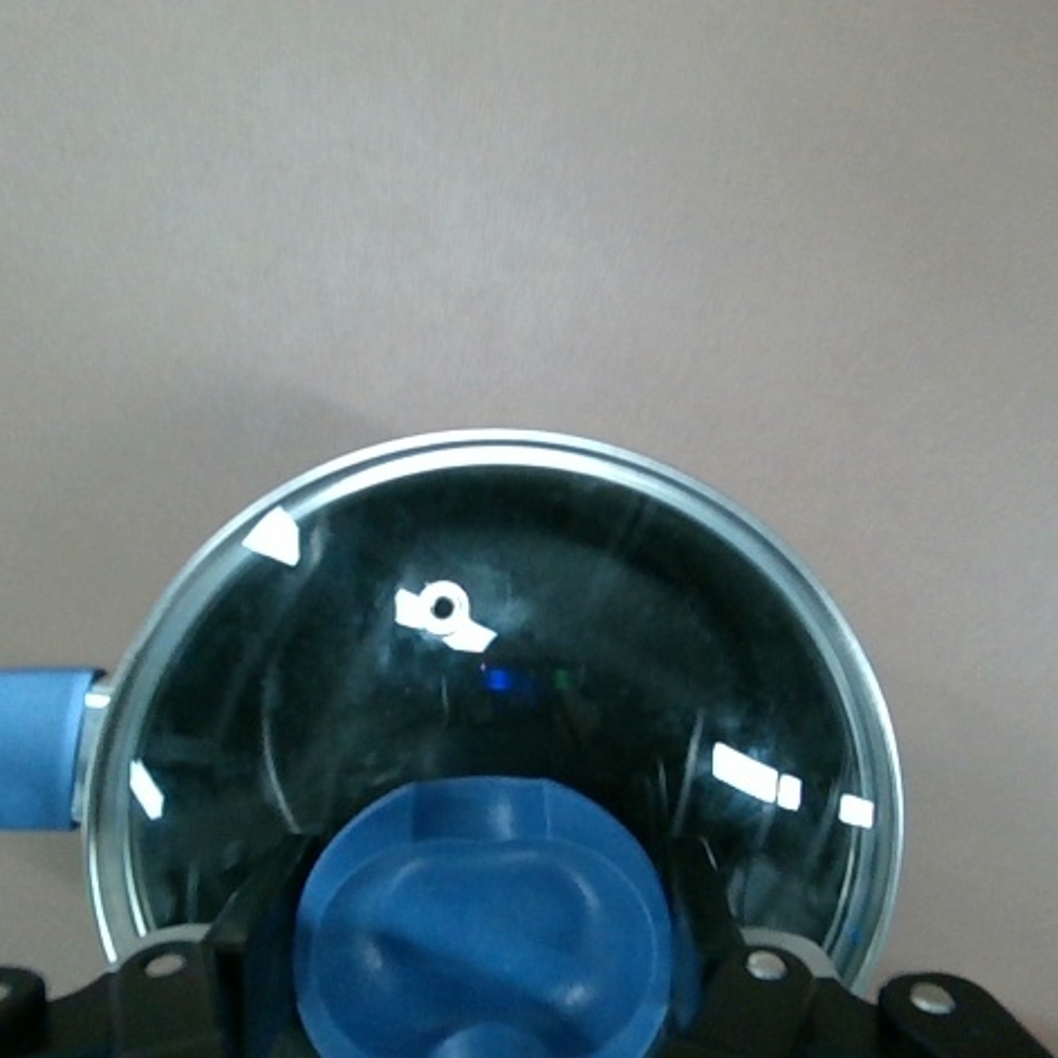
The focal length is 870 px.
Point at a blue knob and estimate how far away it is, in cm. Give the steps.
Pixel: (487, 895)
Opposite edges: (294, 925), (675, 925)
Size in pixels = 675 - 294 = 381 px
True size ≈ 5.8 cm
Depth = focal length * true size / size in pixels = 870 * 5.8 / 381 = 13.2 cm
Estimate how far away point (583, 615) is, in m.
0.168
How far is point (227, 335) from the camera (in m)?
0.253
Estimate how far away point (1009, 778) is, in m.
0.276
